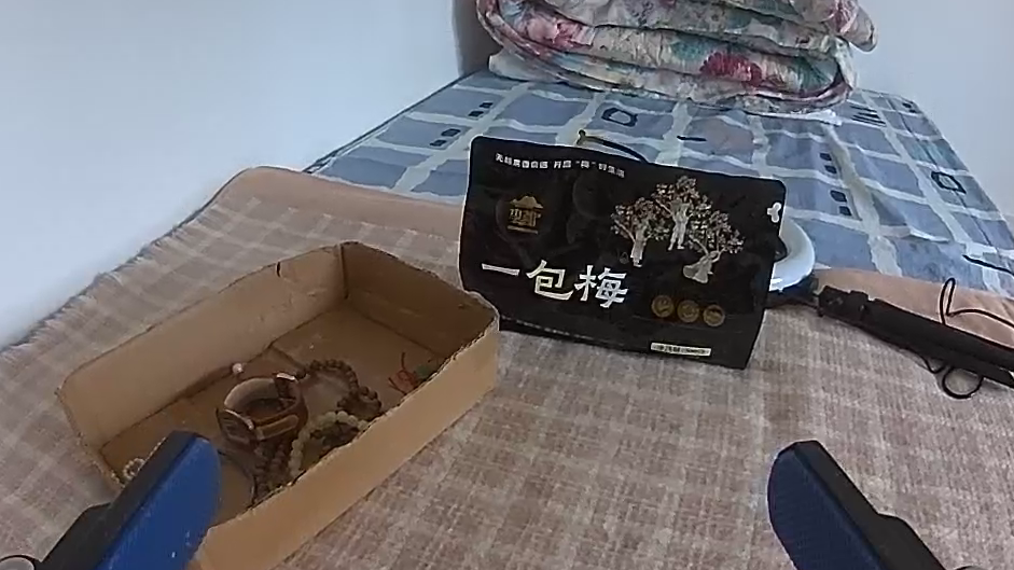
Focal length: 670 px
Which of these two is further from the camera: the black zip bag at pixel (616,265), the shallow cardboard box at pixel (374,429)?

the black zip bag

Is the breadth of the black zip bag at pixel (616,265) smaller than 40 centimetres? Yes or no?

yes

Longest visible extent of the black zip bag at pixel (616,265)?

~24.0 centimetres

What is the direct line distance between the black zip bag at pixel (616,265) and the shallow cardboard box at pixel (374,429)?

~23.0 centimetres

